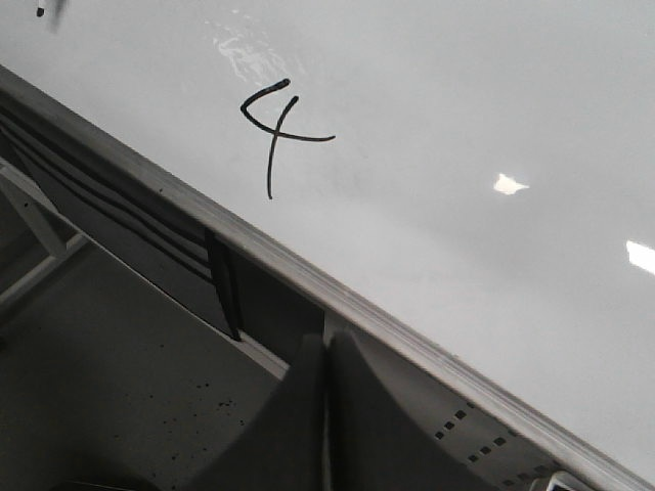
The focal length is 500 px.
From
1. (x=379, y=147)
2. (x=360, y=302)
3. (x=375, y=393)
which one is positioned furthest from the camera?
(x=360, y=302)

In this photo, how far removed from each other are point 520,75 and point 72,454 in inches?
45.33

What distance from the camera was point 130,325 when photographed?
1.219 m

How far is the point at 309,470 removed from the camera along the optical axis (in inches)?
2.55

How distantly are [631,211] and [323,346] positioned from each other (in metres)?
0.226

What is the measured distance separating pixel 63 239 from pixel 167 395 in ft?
1.515

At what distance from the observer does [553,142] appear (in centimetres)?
27.2

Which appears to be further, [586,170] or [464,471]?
[586,170]

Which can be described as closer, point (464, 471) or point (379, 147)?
point (464, 471)

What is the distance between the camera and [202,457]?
106.4 centimetres

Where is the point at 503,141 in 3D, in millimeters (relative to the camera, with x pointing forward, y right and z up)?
(282, 96, 52)

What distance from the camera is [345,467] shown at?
74 millimetres

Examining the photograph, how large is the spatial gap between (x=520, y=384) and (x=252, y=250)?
196 mm

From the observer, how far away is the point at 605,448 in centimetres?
29.1

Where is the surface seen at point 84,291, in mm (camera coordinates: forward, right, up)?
(1258, -616, -140)

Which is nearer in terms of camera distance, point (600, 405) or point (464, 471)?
point (464, 471)

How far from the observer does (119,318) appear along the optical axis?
122.7 cm

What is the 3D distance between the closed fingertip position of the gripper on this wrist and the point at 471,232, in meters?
0.202

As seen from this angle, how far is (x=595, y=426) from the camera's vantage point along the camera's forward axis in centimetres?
29.1

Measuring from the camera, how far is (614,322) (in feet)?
0.904

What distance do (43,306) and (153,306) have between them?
0.852 ft

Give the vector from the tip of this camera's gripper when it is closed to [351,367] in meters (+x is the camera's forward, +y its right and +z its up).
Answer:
(-0.023, 0.003, 0.007)

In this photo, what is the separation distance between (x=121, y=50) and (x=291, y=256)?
202mm

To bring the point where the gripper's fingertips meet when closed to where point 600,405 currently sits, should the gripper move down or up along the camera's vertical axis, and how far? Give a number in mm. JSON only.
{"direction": "down", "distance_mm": 65}

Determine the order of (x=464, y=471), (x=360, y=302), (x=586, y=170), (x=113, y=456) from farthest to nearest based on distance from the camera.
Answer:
1. (x=113, y=456)
2. (x=360, y=302)
3. (x=586, y=170)
4. (x=464, y=471)

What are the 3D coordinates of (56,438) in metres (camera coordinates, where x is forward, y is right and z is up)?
(1.074, -0.584, -0.433)

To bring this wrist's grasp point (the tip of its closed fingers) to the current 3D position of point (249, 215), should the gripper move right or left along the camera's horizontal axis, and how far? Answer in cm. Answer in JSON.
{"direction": "left", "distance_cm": 6.0}
